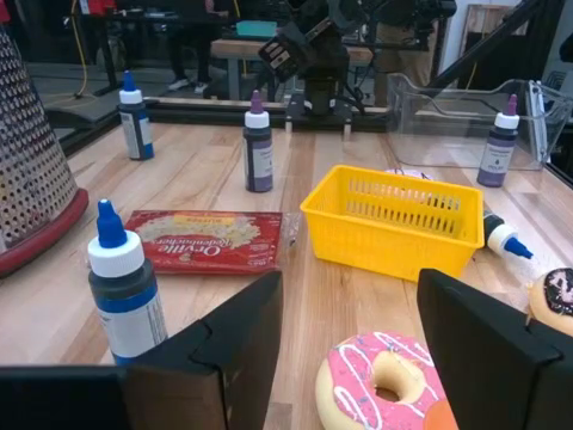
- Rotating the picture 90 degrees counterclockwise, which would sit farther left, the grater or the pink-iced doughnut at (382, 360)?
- The grater
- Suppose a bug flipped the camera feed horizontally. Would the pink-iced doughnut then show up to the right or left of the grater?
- Left
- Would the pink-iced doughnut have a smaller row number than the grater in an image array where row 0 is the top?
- No
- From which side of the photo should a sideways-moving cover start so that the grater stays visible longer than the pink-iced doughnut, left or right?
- Right
